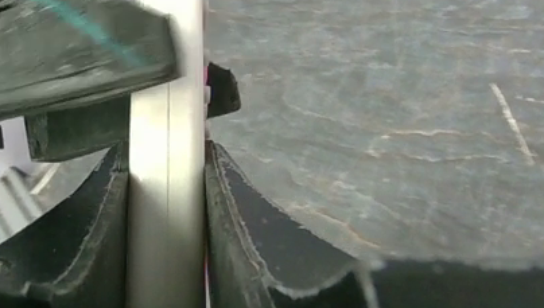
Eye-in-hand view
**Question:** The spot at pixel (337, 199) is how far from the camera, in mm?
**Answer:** 475

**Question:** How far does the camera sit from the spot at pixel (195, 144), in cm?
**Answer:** 12.4

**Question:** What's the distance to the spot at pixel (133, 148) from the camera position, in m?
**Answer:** 0.121

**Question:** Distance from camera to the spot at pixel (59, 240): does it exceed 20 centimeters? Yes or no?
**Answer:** No

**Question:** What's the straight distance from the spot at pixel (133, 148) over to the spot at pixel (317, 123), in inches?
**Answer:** 15.8

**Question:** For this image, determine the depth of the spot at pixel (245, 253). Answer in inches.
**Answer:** 3.2

